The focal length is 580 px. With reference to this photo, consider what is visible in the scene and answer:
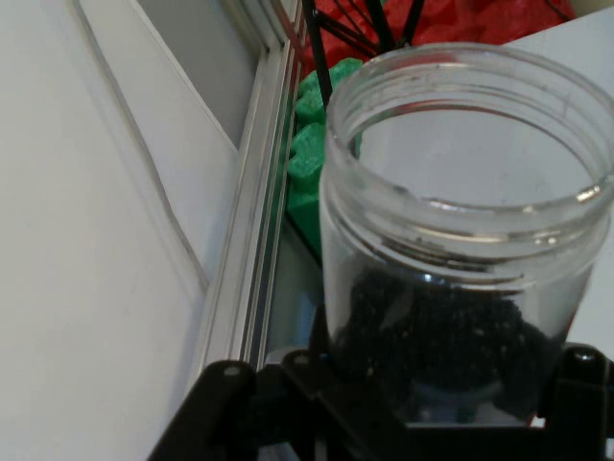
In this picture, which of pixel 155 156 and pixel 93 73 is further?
pixel 155 156

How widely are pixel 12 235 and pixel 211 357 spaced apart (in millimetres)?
234

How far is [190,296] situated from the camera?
0.687m

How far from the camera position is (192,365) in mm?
640

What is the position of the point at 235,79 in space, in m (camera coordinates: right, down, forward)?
(-0.118, -0.249, 0.958)

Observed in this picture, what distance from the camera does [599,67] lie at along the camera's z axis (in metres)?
0.629

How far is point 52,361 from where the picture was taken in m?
0.490

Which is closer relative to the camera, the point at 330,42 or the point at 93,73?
the point at 93,73

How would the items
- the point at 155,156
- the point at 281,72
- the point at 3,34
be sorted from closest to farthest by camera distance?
the point at 3,34
the point at 155,156
the point at 281,72

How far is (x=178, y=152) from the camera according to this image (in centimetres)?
74.3

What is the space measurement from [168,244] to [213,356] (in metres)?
0.145

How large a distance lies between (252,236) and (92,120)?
0.226m

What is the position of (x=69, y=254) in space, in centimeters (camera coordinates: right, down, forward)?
(-21.7, 2.2, 53.5)

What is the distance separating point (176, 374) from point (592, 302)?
1.359 ft

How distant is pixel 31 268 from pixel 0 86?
161mm

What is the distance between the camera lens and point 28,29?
0.553 m

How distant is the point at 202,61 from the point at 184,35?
0.048m

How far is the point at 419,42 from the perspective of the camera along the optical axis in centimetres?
91.2

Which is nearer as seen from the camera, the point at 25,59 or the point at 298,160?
the point at 25,59

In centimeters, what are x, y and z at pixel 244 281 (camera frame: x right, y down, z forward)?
(-7.3, 6.0, 67.2)

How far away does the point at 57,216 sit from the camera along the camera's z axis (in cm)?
53.3

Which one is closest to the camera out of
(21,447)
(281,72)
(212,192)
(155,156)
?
(21,447)

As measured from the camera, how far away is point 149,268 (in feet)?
2.074
